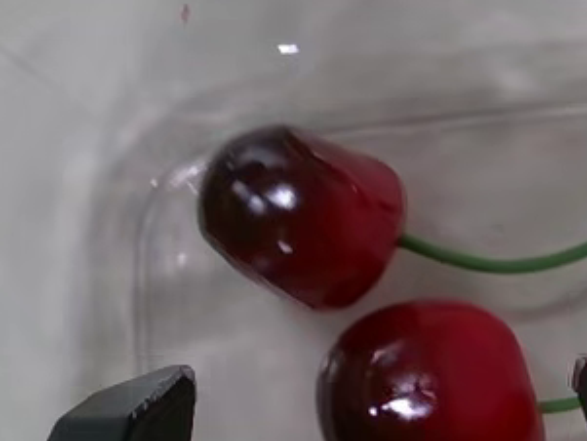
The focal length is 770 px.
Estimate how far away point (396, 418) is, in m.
0.103
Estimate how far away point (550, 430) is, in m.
0.118
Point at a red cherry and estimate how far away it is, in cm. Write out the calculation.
Position in the image: (301, 211)
Endpoints: (208, 166), (390, 257)
Span in pixels = √((390 - 208)² + (257 - 166)²) = 203 px
Real span ≈ 3.1 cm
Depth = focal length × real span / span in pixels = 770 × 3.1 / 203 = 11.8 cm
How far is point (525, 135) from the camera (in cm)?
12.2
